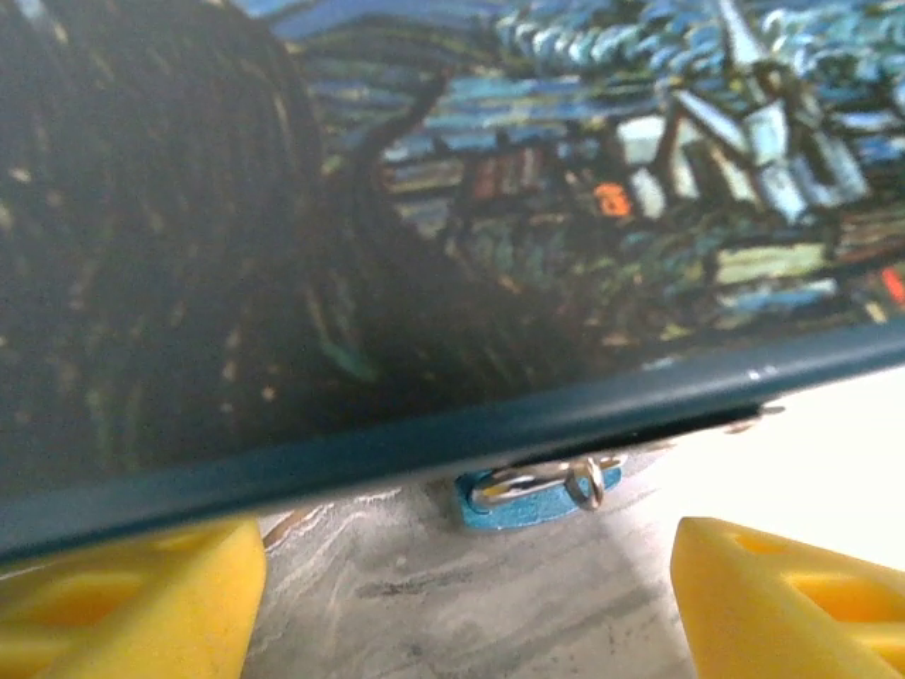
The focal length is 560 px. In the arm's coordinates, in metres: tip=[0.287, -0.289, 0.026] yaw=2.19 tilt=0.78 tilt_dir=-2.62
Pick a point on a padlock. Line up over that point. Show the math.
Padlock: pixel (530, 498)
Going straight down, the gripper lands at: (462, 547)
Error right in the image ≈ 0.011 m
Error up in the image ≈ 0.008 m
Image right, in the arm's axes = (cos(yaw), sin(yaw)) = (cos(2.19), sin(2.19)) = (-0.580, 0.814)
Image up, in the arm's axes = (-sin(yaw), cos(yaw)) = (-0.814, -0.580)
Move = error right · image right + error up · image up = 0.011 · (-0.580, 0.814) + 0.008 · (-0.814, -0.580) = (-0.013, 0.004) m
New position = tip + move = (0.287, -0.289) + (-0.013, 0.004) = (0.274, -0.285) m
Distance to move = √((-0.013)² + 0.004²) = 0.014 m
Already lined up (within 0.02 m)? 0.014 < 0.02, so yes
